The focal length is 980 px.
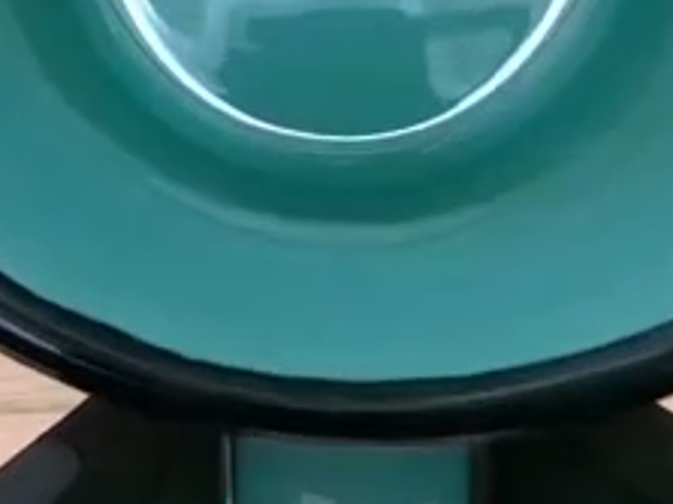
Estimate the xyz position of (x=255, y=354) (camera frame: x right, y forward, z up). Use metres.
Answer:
(-0.006, 0.075, -0.008)

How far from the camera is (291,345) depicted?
0.08 meters

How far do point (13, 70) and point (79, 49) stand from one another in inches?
0.75

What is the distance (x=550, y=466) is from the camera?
0.260 feet

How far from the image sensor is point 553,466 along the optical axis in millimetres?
79

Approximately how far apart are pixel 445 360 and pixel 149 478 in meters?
0.02

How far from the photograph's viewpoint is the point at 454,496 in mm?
88

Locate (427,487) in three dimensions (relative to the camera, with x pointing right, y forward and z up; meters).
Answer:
(0.007, 0.087, -0.020)

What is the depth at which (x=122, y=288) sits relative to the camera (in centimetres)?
7.8

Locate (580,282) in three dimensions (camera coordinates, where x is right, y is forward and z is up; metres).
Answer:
(0.020, 0.082, -0.002)

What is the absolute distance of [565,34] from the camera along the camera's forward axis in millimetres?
128

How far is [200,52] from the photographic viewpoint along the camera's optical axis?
0.433 ft

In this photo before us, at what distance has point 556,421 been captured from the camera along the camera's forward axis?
0.07 meters

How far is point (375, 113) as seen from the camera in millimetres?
132
